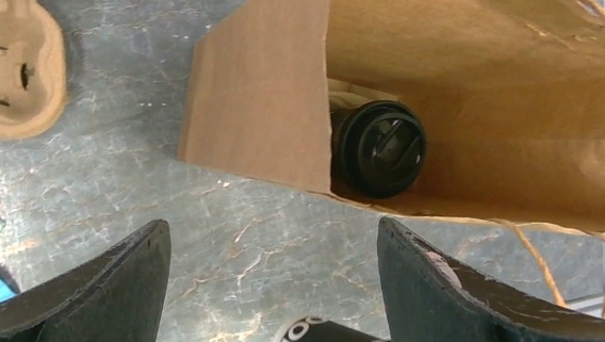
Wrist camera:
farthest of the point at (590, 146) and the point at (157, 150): The point at (157, 150).
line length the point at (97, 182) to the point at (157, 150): 2.5 inches.
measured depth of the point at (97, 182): 16.7 inches.
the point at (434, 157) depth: 19.2 inches.
